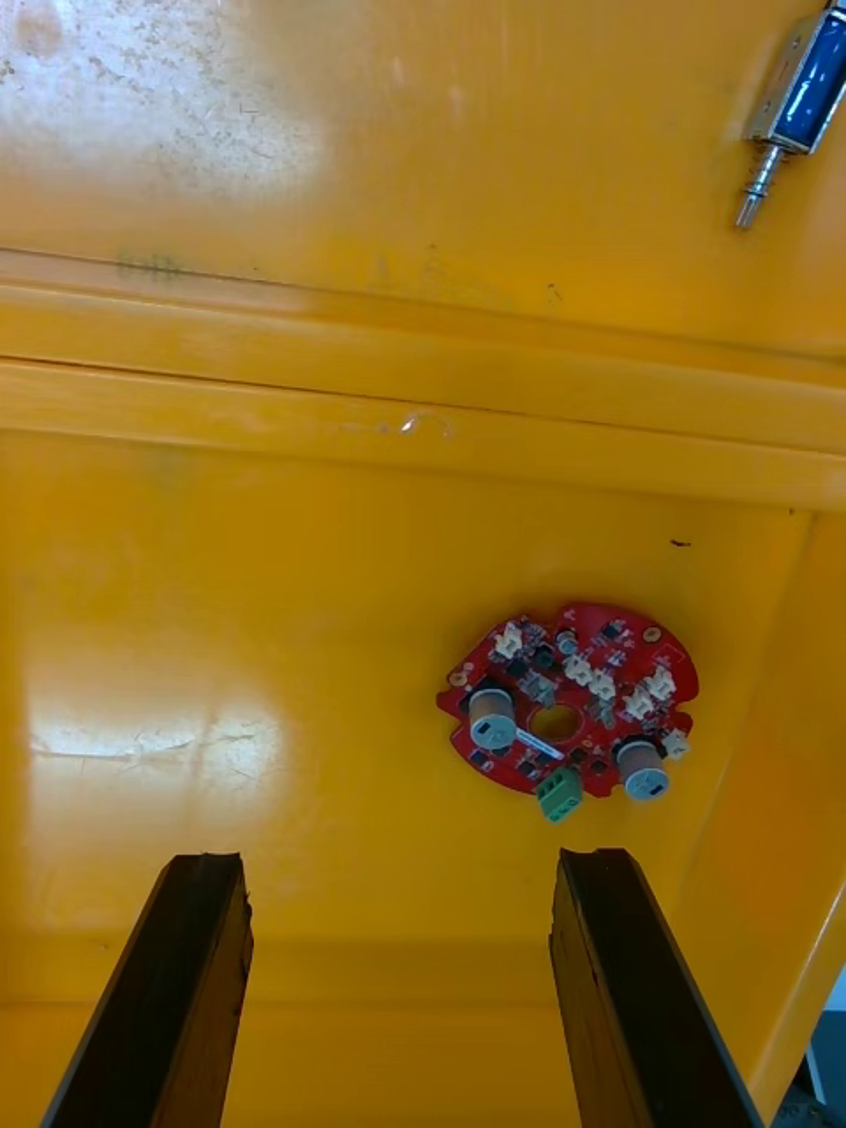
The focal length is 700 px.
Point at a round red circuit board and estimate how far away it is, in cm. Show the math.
Location: (621, 663)
Edges: (449, 690), (677, 706)
Apparent size = sqrt((677 - 449)^2 + (706 - 690)^2) = 229 px
True size: about 8.5 cm
Distance from the camera = focal length * true size / apparent size = 700 * 8.5 / 229 = 26.0 cm
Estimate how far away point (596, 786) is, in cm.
27.2
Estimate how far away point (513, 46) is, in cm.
18.6
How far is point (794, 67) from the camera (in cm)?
18.3
